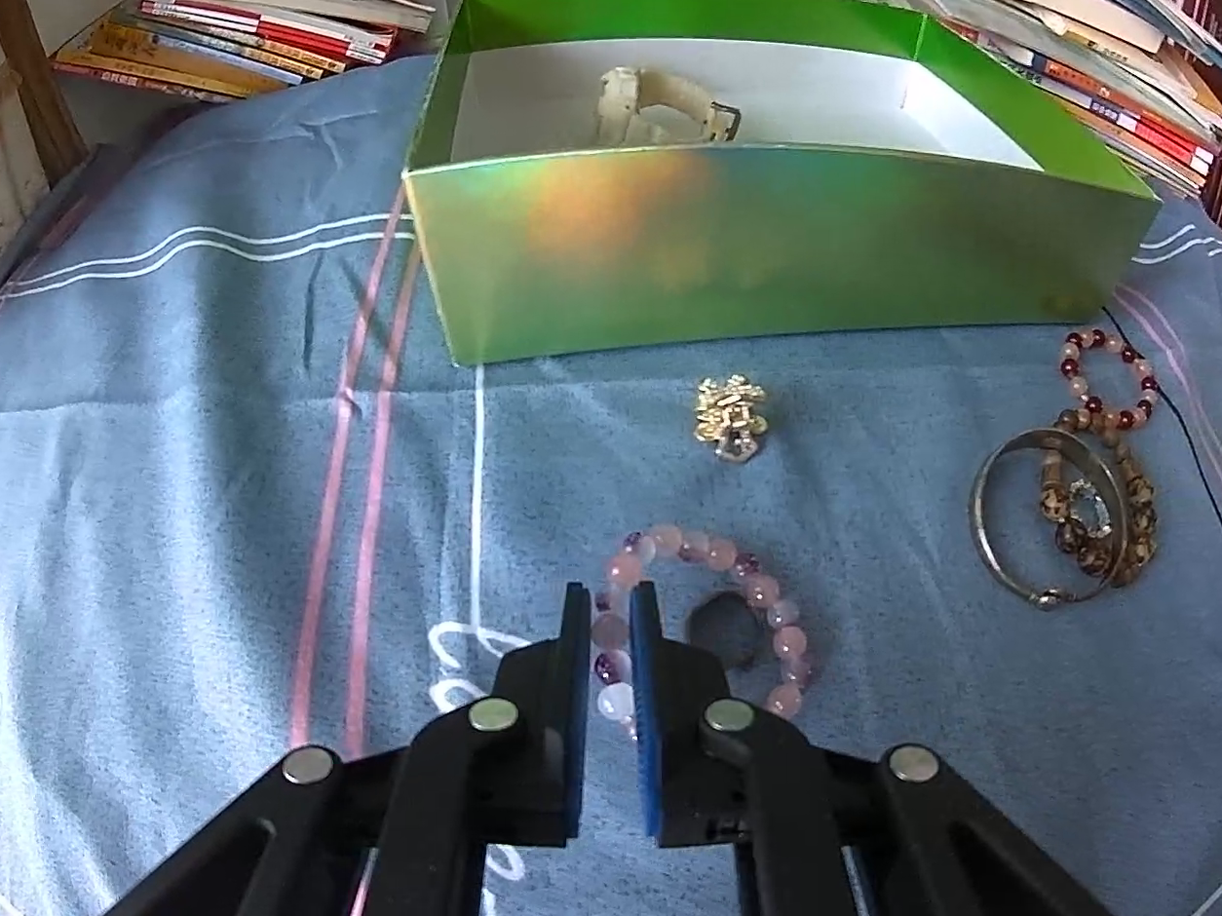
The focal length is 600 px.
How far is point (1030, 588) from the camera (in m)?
0.142
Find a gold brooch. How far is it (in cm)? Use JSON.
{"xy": [727, 424], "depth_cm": 16.6}
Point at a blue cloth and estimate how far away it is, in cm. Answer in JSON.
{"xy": [207, 508], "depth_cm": 16.0}
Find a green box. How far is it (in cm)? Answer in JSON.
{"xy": [965, 204], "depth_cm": 15.0}
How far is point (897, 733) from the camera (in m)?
0.124
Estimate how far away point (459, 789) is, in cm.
6.4
